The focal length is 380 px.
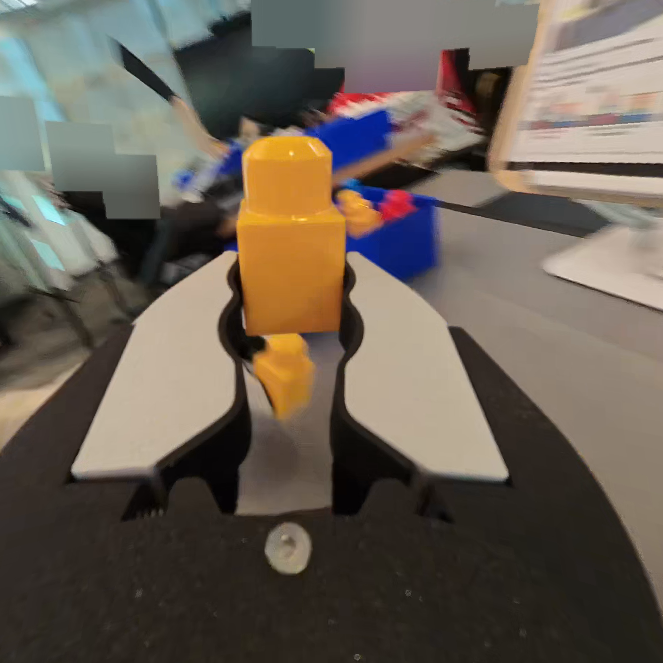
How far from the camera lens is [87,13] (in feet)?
11.459

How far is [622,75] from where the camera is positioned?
334 millimetres

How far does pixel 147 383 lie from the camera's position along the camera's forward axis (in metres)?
0.076

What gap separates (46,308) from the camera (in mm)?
3695

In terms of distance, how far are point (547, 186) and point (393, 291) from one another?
35.6cm

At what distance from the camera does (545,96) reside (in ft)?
1.300

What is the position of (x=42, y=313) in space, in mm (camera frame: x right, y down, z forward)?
(-2961, -190, 3603)

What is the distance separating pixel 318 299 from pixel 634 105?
0.381 metres

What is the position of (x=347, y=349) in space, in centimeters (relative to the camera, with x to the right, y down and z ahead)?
(0.4, 0.4, 10.4)

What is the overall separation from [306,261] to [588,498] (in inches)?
3.14

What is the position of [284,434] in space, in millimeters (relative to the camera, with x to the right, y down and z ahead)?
(-49, 99, 393)

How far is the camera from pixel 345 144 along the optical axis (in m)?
0.913

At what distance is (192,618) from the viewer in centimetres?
4.6

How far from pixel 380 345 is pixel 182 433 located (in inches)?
1.82

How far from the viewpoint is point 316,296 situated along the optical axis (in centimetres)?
11.8

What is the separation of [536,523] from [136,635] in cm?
5.5

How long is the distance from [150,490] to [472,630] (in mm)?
48

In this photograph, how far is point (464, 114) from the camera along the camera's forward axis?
139.8 cm
